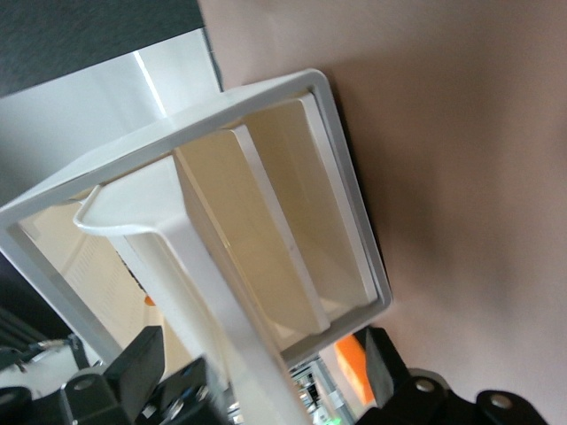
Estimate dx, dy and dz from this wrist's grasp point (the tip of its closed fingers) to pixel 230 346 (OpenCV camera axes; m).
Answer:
(-0.023, 0.017, 0.044)

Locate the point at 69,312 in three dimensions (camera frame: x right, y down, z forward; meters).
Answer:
(-0.180, 0.080, 0.283)

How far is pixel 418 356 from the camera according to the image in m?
0.409

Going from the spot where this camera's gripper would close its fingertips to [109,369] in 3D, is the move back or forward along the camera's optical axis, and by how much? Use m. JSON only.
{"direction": "back", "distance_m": 0.048}

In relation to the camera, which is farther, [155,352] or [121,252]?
[121,252]

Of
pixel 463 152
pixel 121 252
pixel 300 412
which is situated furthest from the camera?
pixel 121 252

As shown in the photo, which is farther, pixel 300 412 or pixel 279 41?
pixel 279 41

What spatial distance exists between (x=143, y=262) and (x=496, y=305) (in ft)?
0.892

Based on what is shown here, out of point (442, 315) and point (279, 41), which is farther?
point (279, 41)

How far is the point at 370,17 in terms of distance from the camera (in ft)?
0.737

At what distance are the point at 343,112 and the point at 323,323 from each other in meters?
0.232

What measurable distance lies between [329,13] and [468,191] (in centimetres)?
17.3

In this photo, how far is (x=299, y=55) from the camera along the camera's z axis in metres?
0.346

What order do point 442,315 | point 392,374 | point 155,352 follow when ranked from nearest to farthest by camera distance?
point 392,374, point 155,352, point 442,315

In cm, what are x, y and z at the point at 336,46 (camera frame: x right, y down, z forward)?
(4.1, -13.8, 27.8)

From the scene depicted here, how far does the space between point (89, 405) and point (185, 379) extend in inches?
6.83

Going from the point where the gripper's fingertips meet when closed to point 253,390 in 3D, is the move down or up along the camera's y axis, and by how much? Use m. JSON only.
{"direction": "down", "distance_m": 0.053}

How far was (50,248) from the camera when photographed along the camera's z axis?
298 millimetres

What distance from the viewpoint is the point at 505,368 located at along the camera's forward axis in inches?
10.15

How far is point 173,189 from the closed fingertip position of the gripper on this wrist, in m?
0.106

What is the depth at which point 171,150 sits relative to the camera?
0.284 meters

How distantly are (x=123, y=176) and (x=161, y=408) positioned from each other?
17.3cm

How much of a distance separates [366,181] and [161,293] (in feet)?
0.706

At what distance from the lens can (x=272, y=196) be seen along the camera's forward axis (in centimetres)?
32.1

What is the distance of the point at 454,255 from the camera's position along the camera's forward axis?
0.255 metres

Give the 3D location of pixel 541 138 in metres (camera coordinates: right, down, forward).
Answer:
(0.116, -0.035, 0.155)

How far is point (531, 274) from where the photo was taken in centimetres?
19.4
